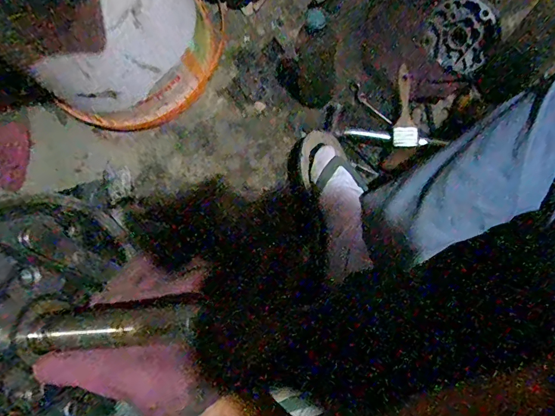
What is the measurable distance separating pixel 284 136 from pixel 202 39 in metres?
0.22

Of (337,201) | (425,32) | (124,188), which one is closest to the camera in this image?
(337,201)

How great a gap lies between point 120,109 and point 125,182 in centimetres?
13.2

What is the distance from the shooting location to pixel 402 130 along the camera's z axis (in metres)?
0.69

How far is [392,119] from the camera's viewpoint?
73.1 cm

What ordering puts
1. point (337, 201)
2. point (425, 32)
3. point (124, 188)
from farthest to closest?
point (124, 188) > point (425, 32) > point (337, 201)

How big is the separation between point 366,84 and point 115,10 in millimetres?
403

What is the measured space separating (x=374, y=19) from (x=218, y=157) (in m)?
0.37

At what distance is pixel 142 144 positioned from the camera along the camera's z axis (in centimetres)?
78.8

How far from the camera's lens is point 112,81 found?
2.119ft

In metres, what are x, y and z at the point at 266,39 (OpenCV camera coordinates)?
(-0.019, -0.315, 0.776)

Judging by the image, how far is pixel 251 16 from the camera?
77.4 centimetres

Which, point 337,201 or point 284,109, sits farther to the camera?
point 284,109

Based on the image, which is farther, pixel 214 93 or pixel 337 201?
pixel 214 93

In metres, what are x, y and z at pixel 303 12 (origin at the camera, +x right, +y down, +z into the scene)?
(0.047, -0.348, 0.732)

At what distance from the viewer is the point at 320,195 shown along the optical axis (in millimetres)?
634

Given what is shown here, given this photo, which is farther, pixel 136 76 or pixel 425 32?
pixel 425 32

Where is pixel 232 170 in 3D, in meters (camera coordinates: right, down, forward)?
(-0.079, -0.068, 0.776)

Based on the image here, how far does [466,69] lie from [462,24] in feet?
0.27

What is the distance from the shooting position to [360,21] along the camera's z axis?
2.336ft

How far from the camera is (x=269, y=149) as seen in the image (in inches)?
30.25

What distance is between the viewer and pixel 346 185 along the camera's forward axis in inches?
24.88

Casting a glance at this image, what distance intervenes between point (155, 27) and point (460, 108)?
0.53m
